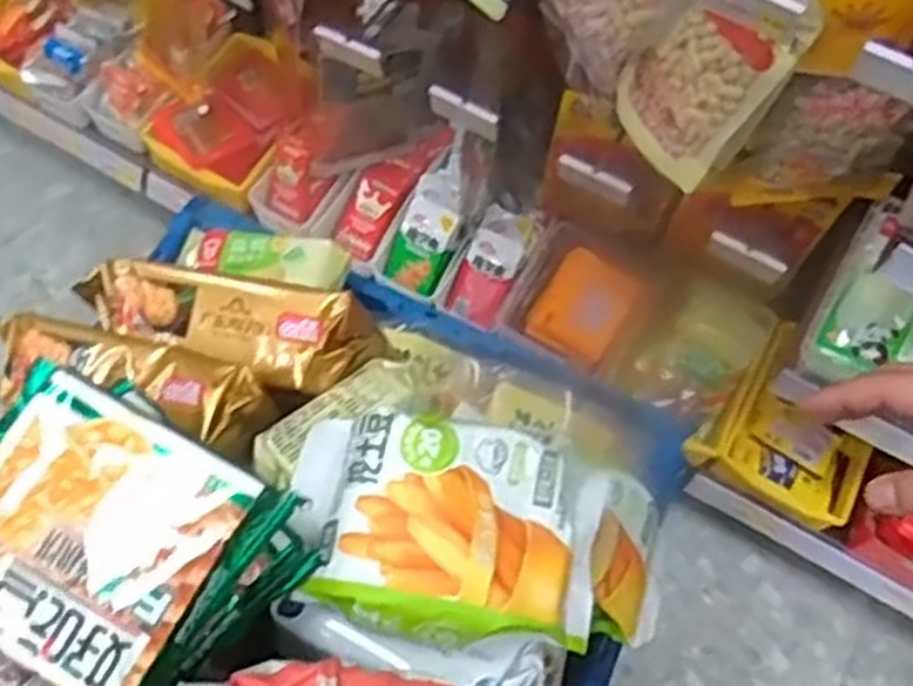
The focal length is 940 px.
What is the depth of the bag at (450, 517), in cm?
49.3
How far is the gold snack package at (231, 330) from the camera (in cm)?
58.1
